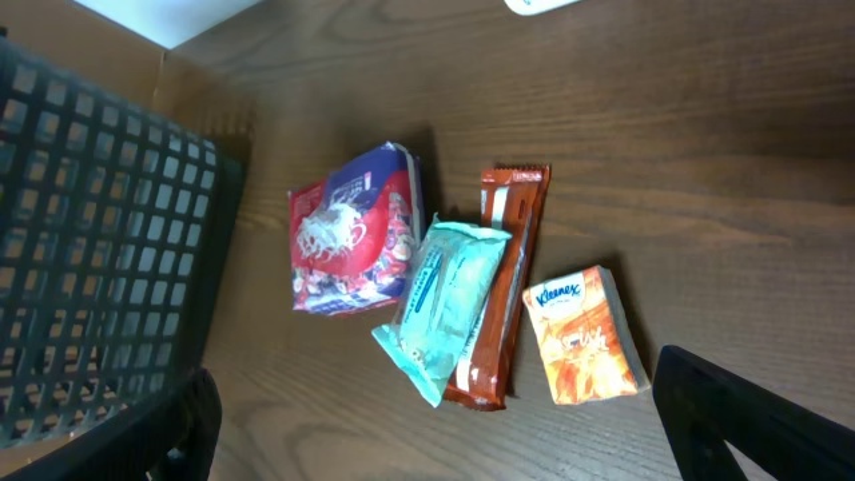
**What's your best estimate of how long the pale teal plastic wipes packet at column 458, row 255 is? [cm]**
It's 11.6 cm long.

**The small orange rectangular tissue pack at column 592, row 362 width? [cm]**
Around 5.2 cm across.

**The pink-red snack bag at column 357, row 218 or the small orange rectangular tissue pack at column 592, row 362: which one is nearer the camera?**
It's the small orange rectangular tissue pack.

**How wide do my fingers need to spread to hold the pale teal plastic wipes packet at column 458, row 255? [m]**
Probably around 0.054 m.

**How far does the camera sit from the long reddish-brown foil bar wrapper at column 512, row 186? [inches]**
The long reddish-brown foil bar wrapper at column 512, row 186 sits about 12.5 in away.

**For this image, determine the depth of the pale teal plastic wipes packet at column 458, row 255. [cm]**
Around 29.7 cm.

